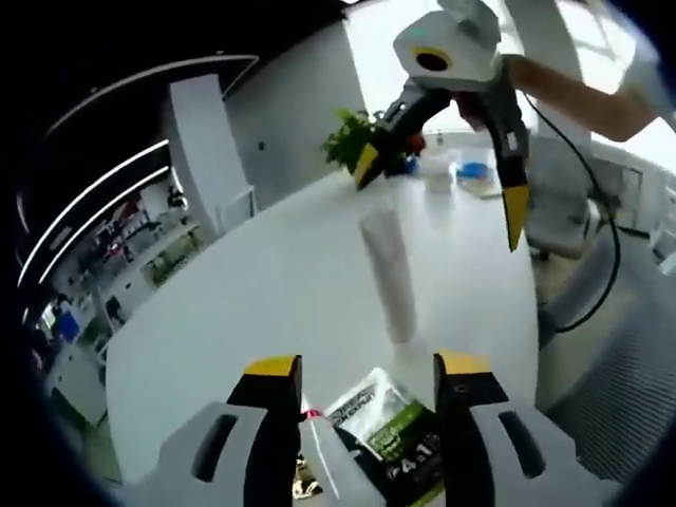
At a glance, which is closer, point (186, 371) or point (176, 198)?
point (186, 371)

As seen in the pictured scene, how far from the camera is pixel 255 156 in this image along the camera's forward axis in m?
2.827

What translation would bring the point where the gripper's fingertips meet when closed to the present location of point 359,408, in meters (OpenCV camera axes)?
(0.002, 0.114, 0.086)

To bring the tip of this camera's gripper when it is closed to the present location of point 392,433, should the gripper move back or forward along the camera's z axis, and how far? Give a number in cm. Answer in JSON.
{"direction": "forward", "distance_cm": 5.1}

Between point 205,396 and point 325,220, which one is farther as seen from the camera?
point 325,220

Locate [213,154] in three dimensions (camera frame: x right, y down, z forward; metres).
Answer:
(-1.725, -1.246, 2.014)

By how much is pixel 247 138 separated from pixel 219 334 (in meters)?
3.331

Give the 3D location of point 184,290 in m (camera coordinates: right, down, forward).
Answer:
(-0.589, 0.103, 0.576)

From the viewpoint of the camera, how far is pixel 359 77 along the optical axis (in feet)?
5.845

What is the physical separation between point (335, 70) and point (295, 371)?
273.2 cm

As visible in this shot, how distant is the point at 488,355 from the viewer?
0.732 ft

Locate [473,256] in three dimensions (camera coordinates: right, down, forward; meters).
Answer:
(0.215, -0.008, 0.386)

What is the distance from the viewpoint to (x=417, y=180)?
2.927 feet

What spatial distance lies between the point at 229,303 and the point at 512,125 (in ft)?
1.879

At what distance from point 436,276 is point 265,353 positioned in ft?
1.019

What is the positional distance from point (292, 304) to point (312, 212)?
521 millimetres

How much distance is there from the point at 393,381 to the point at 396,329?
67 millimetres

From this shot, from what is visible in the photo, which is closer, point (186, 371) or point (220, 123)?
point (186, 371)

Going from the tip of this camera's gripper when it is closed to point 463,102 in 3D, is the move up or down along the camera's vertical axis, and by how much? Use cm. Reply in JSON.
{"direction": "up", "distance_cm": 18.7}

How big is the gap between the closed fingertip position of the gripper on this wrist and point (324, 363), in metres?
0.182

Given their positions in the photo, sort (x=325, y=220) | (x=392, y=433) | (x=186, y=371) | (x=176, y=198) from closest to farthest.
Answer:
1. (x=392, y=433)
2. (x=186, y=371)
3. (x=325, y=220)
4. (x=176, y=198)

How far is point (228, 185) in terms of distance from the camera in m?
2.315

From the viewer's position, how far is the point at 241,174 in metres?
2.453

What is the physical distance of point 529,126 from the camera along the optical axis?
132.7 cm

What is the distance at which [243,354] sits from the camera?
314 millimetres

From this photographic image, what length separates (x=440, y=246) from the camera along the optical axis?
1.441 ft

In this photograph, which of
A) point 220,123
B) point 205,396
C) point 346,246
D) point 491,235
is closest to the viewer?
point 205,396
